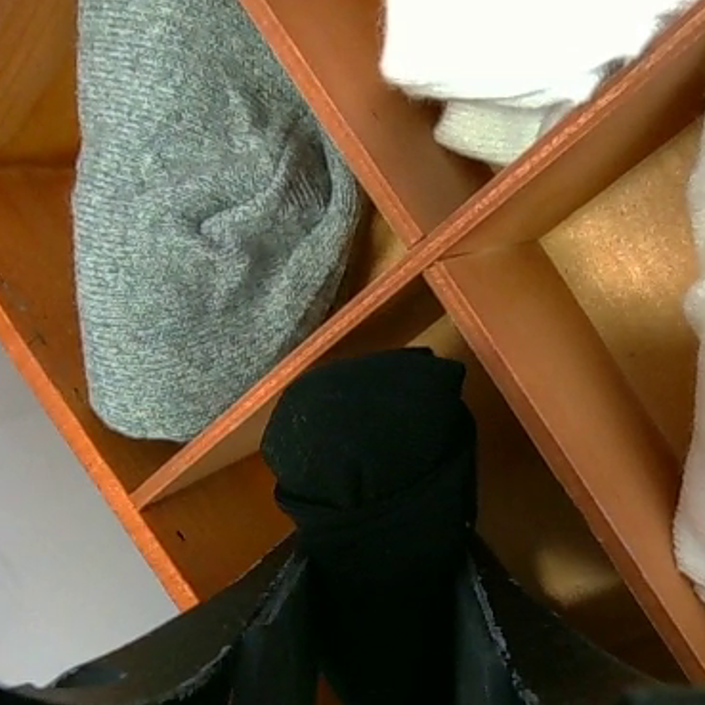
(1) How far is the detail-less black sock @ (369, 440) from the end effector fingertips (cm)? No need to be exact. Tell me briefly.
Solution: About 4 cm.
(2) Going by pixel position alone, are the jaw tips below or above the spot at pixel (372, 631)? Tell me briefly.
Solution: In the frame, the jaw tips are above the spot at pixel (372, 631).
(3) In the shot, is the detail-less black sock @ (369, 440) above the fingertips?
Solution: Yes.
